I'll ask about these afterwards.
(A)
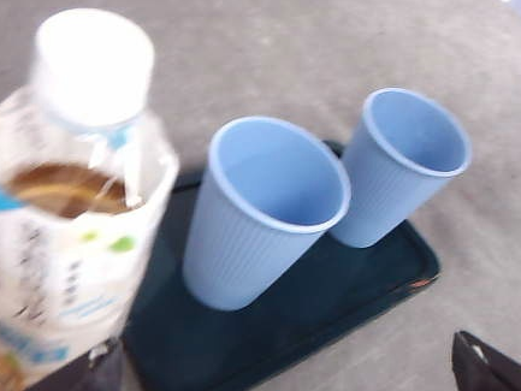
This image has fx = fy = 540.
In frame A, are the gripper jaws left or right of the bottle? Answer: Right
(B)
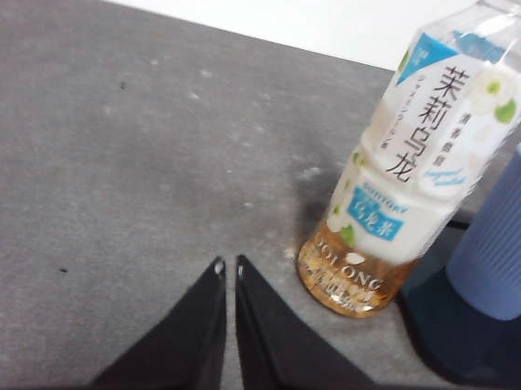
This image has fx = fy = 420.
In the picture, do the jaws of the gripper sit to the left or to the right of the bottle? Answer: Left
